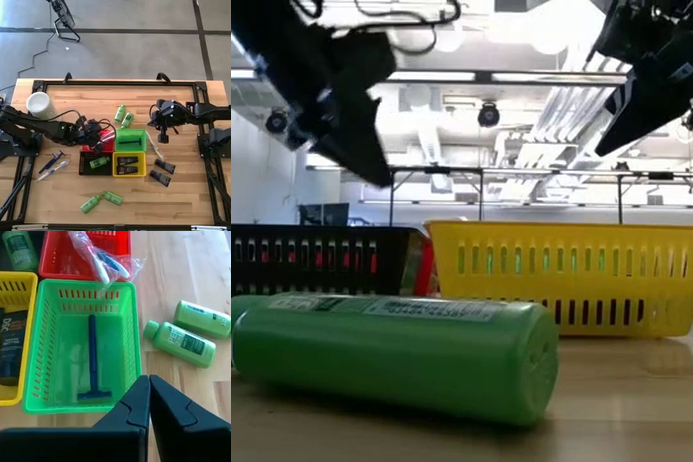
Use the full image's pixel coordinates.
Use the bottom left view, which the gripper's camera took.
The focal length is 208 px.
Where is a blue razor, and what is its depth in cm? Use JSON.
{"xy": [93, 359], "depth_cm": 26.4}
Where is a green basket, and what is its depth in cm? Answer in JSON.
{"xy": [53, 336], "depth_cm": 26.8}
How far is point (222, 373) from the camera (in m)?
0.29
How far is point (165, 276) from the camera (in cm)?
34.5
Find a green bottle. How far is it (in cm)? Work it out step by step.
Location: (19, 246)
Edges: (8, 255), (33, 247)
Apparent size = √((33 - 8)² + (255 - 247)²) = 26 px
Actual size ≈ 3.7 cm
Depth = focal length × actual size / apparent size = 208 × 3.7 / 26 = 29.6 cm
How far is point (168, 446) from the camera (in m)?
0.07
